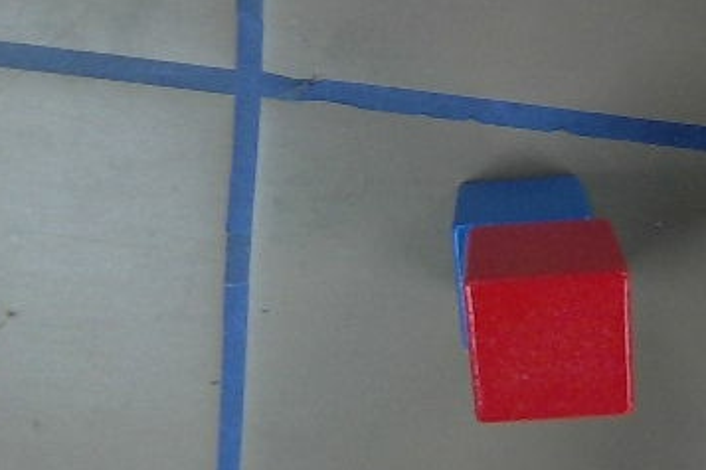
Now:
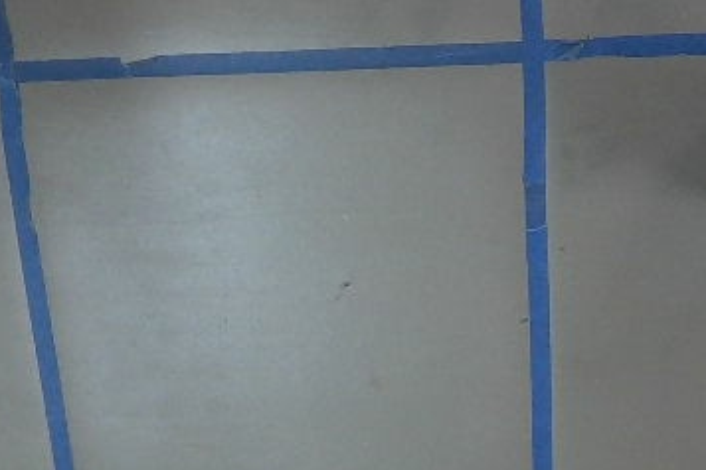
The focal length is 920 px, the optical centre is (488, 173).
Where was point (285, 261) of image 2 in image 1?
out of view
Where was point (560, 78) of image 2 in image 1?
[279, 118]
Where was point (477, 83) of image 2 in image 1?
[178, 110]
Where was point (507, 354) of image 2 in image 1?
[191, 415]
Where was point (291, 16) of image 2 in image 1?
out of view
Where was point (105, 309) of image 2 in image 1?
out of view
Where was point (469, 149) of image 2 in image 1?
[164, 183]
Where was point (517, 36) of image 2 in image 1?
[230, 63]
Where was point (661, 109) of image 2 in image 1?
[391, 173]
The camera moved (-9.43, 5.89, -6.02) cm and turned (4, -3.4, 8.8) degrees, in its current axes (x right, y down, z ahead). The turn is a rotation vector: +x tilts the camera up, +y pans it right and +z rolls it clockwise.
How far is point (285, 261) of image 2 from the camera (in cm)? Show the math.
In image 1: out of view, so can't triangulate
Estimated depth ≈ 44.6 cm
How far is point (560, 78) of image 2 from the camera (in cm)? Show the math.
In image 1: (279, 118)
Lens distortion: small
Corrected for the turn = (279, 118) rotated by (-4, 3.4, -8.8) degrees = (335, 210)
Disparity in x = 335 - 560 = -225 px
Pixels from centre = 335 - 488 = -153 px
Depth = (focal length × move right - pixels from centre × move ahead) / disparity = (920 × (-9.43) - (-153) × (-6.02)) / (-225) = (-8675.6 - 921.06) / (-225) = -9596.66 / (-225) = 42.7 cm
